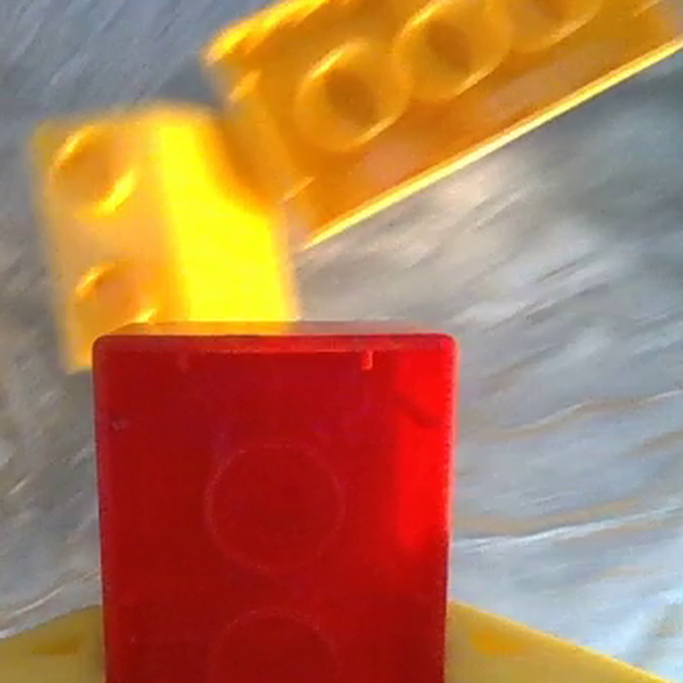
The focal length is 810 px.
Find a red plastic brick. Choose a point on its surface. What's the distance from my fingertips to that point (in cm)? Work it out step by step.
Where the fingertips would meet: at (268, 654), depth ≈ 9.3 cm
Red plastic brick: at (276, 468), depth ≈ 6.9 cm
Ahead = object depth − fingertip depth = 6.9 − 9.3 = -2.4 cm
Right of the fingertips ≈ 0.0 cm
Down from the fingertips ≈ -2.5 cm
Total distance = √(ahead² + right² + down²) = √((-2.4)² + 0.0² + (-2.5)²) = 3.5 cm
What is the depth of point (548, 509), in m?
0.14
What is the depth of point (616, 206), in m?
0.14
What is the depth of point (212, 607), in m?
0.07
